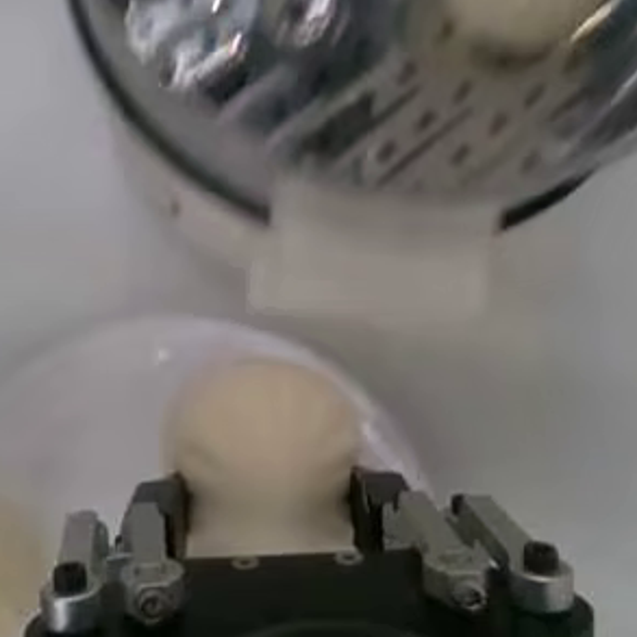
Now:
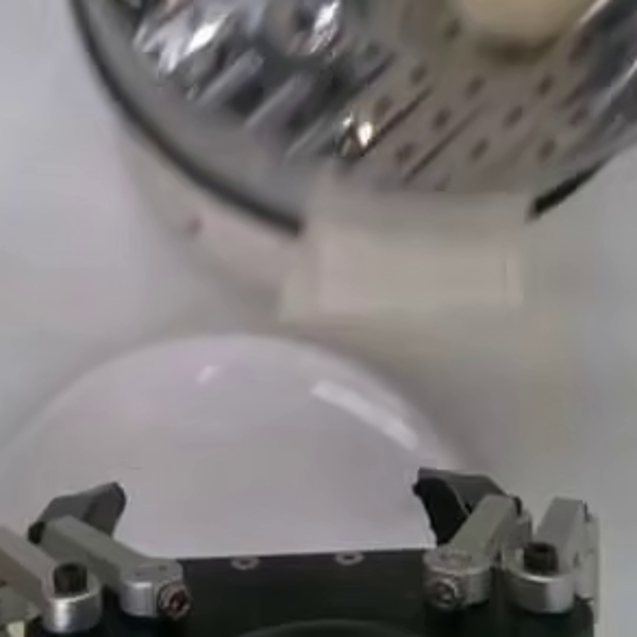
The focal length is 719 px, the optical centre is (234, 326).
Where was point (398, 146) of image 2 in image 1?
[379, 145]
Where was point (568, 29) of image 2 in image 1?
[563, 39]
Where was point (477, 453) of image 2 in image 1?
[433, 451]
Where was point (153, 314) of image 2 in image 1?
[130, 292]
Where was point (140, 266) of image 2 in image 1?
[121, 243]
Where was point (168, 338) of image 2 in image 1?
[143, 317]
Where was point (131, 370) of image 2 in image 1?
[102, 346]
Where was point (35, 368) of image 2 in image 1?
[8, 336]
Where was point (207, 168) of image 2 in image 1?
[183, 152]
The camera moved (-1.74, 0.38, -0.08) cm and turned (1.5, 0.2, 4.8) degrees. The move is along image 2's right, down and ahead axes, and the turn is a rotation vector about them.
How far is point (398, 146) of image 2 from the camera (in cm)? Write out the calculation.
Match in image 1: (379, 145)
Lens distortion: small
Corrected for the turn = (379, 145) rotated by (-1.5, -0.2, -4.8) degrees = (361, 154)
Disparity in x = 361 - 398 = -37 px
Pixels from centre = 361 - 234 = 127 px
Depth = (focal length * move right - pixels from centre * move ahead) / disparity = (719 * (-1.74) - 127 * (-0.08)) / (-37) = (-1251.06 - (-10.16)) / (-37) = -1240.9 / (-37) = 33.5 cm
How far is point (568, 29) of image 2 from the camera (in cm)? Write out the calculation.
Match in image 1: (563, 39)
Lens distortion: small
Corrected for the turn = (563, 39) rotated by (-1.5, -0.2, -4.8) degrees = (532, 35)
Disparity in x = 532 - 568 = -36 px
Pixels from centre = 532 - 234 = 298 px
Depth = (focal length * move right - pixels from centre * move ahead) / disparity = (719 * (-1.74) - 298 * (-0.08)) / (-36) = (-1251.06 - (-23.84)) / (-36) = -1227.22 / (-36) = 34.1 cm
